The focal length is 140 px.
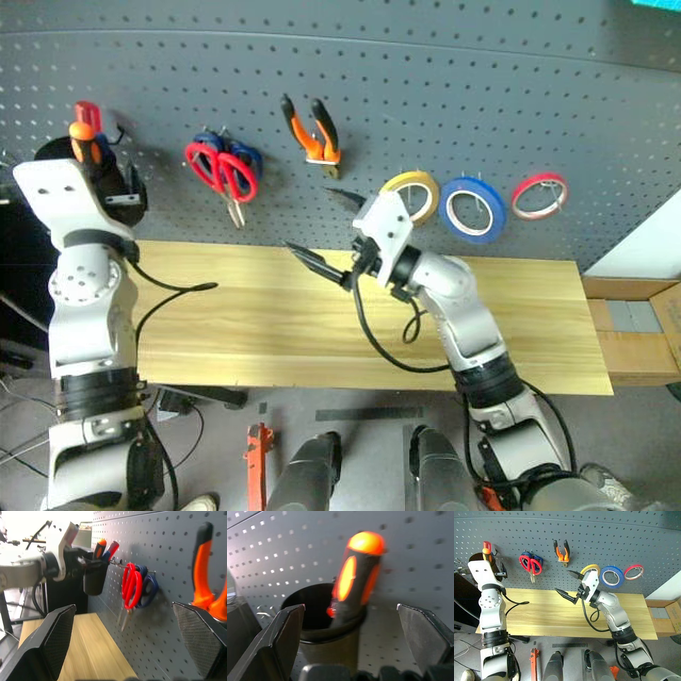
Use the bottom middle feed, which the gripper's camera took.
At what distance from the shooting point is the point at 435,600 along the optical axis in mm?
149

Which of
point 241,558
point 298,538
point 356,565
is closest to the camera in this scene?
point 356,565

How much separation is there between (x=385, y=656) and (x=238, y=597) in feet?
1.678

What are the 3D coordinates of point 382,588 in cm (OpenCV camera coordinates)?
(5.1, -0.9, 16.9)

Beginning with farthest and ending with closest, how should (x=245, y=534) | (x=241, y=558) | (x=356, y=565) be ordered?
(x=241, y=558) > (x=245, y=534) > (x=356, y=565)

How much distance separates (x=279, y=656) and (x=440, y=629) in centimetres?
7.7

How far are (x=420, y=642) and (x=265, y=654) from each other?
80 mm

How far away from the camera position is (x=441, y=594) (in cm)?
14.4

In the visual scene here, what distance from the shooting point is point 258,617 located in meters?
0.337

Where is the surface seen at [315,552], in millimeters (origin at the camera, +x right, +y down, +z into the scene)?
(-34, -58, 186)

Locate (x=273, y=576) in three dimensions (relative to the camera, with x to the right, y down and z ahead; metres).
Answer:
(-0.120, -0.035, 0.247)

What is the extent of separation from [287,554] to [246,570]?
0.124m

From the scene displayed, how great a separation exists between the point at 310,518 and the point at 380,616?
151 millimetres

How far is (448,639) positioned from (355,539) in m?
0.083

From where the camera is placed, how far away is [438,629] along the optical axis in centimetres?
6.7

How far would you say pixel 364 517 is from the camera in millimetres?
140

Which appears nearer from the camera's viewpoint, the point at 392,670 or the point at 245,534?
the point at 392,670

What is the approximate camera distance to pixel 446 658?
0.202ft

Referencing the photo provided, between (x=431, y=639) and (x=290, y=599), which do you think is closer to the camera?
(x=431, y=639)

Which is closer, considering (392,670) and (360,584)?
(392,670)

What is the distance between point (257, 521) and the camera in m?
0.204

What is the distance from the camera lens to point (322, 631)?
10.9 cm

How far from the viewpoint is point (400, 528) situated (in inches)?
5.17
